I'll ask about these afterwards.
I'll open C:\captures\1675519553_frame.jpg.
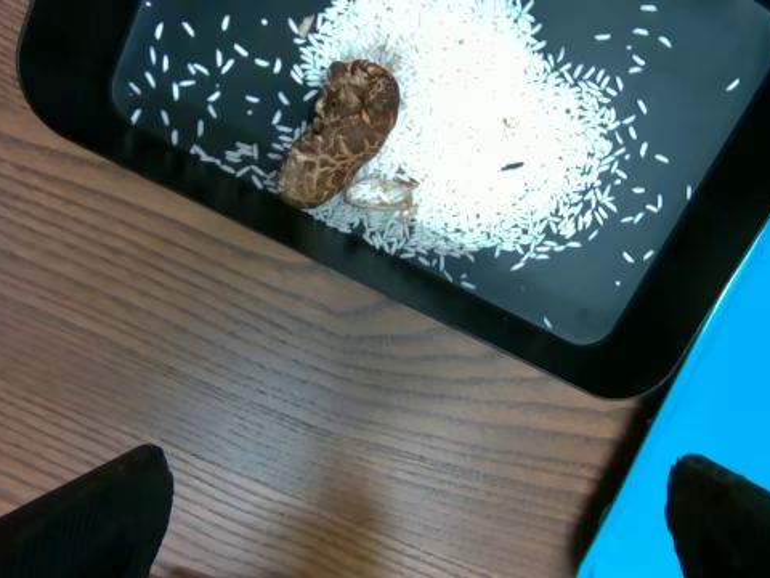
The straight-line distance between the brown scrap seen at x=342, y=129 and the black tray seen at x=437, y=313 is 84 mm.
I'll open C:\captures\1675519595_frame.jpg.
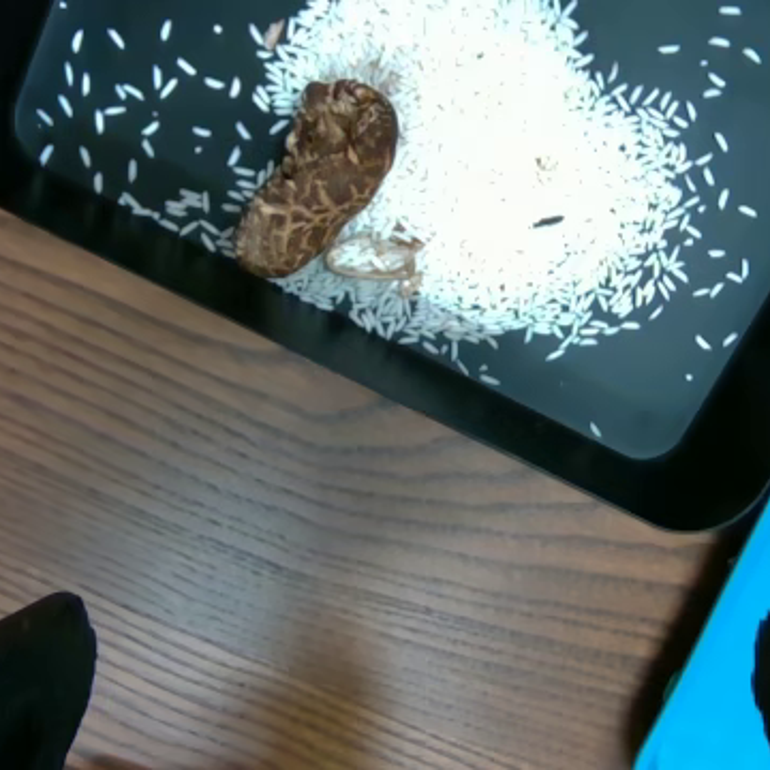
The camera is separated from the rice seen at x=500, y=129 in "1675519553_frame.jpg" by 225 mm.
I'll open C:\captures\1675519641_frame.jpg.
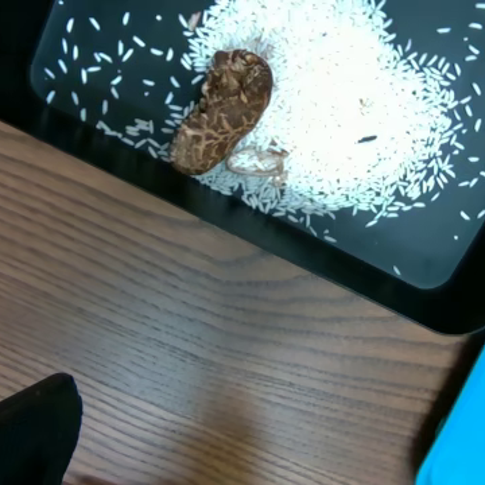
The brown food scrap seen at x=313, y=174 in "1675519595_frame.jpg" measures 27 mm across.
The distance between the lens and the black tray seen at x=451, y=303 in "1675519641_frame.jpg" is 242 mm.
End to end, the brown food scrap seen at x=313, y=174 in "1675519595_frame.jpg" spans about 61 mm.
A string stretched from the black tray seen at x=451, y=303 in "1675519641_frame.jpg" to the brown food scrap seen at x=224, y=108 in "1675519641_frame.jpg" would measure 158 mm.
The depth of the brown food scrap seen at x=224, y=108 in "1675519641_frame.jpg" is 199 mm.
